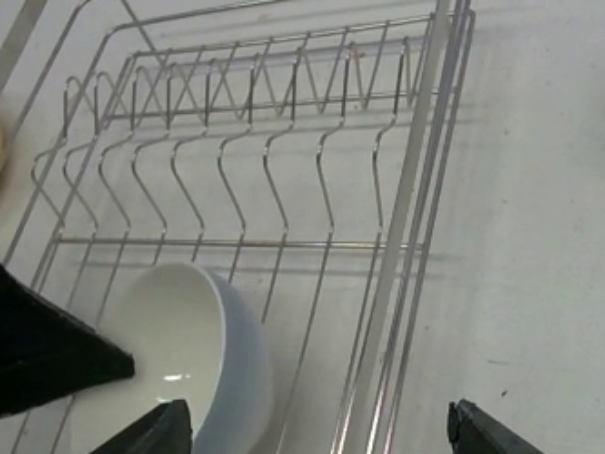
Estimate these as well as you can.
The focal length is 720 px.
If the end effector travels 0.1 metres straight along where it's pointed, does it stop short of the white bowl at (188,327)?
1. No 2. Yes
2
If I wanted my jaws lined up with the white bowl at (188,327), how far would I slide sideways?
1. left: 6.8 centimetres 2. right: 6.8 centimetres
1
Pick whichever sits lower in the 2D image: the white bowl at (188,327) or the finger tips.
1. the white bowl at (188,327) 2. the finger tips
2
